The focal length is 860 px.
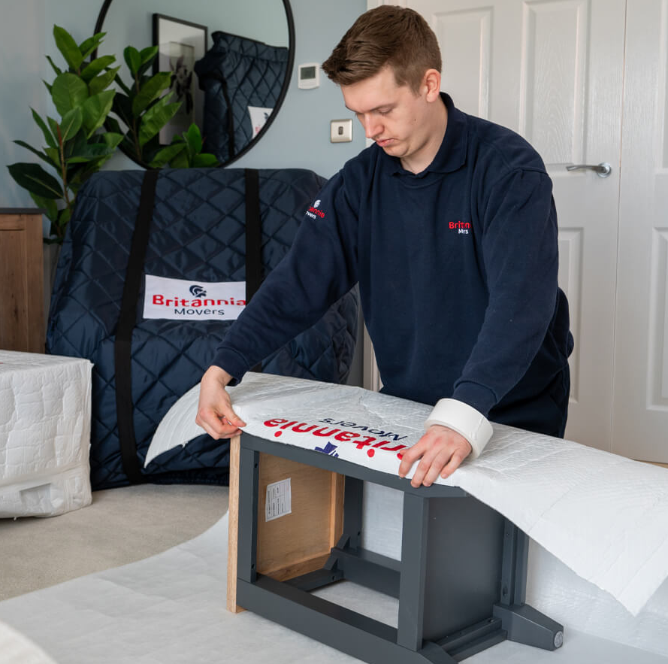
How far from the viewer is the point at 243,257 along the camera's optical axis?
2646 mm

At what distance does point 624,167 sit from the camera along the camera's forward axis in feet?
9.04

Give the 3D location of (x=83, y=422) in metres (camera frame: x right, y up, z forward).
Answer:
(-0.65, -0.23, 2.22)

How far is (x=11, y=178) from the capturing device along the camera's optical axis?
3.55m

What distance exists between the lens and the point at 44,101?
12.1 ft

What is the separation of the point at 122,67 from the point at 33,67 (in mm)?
436

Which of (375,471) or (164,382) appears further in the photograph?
(164,382)

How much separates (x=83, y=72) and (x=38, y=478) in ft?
5.30

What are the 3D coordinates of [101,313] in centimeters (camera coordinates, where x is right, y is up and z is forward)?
(-67, 5, 247)

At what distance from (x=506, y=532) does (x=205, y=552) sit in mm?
701

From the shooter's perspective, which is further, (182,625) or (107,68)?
(107,68)

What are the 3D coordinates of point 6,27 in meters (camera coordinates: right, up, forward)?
(-1.34, 1.24, 3.49)

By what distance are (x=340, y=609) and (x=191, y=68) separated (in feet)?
8.29

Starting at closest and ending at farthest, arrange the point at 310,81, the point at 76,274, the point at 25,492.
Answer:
the point at 25,492 < the point at 76,274 < the point at 310,81

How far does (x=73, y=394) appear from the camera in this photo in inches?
85.9

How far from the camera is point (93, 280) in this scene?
257 centimetres

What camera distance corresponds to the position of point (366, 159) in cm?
157

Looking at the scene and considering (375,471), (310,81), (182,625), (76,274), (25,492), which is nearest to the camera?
(375,471)

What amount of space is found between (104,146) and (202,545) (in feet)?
5.72

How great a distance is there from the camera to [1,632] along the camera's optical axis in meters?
0.50

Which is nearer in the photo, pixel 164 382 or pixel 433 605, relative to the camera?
pixel 433 605

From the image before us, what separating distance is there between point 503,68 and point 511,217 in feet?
5.79

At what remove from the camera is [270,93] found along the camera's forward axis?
10.7ft
